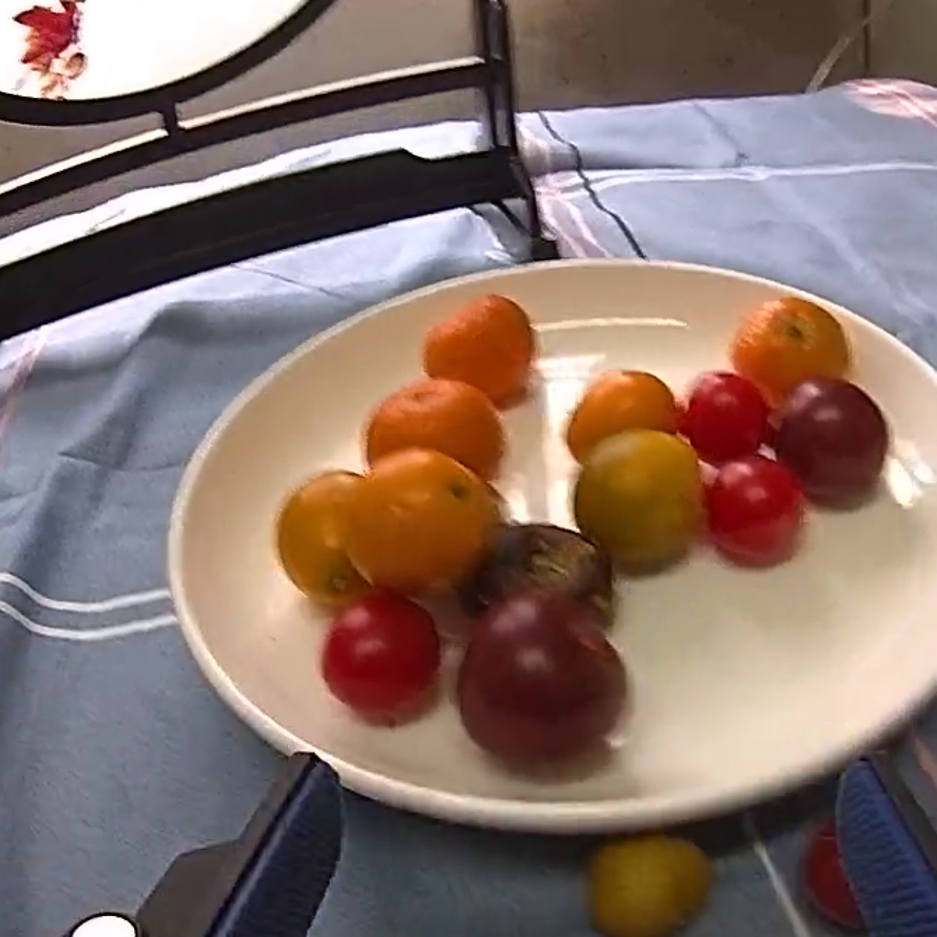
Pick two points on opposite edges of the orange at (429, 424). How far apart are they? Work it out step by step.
Physical size ≈ 4.2 cm
Edges: (369, 417), (504, 433)
Size in pixels = √((504 − 369)² + (433 − 417)²) = 136 px
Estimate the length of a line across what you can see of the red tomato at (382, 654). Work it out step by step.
Physical size ≈ 3.0 cm
Edges: (355, 709), (409, 601)
Size in pixels = √((409 − 355)² + (709 − 601)²) = 121 px
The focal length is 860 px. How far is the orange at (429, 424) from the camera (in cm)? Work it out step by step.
Distance from the camera = focal length × physical size / size in pixels = 860 × 4.2 / 136 = 26.6 cm
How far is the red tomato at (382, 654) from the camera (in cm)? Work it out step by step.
Distance from the camera = focal length × physical size / size in pixels = 860 × 3.0 / 121 = 21.3 cm
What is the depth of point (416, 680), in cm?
20.8
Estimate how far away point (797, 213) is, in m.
0.472
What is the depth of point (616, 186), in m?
0.513
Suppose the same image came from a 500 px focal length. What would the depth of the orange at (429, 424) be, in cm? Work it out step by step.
Distance from the camera = focal length × physical size / size in pixels = 500 × 4.2 / 136 = 15.4 cm
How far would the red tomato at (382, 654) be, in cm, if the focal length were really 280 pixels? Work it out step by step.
Distance from the camera = focal length × physical size / size in pixels = 280 × 3.0 / 121 = 6.9 cm
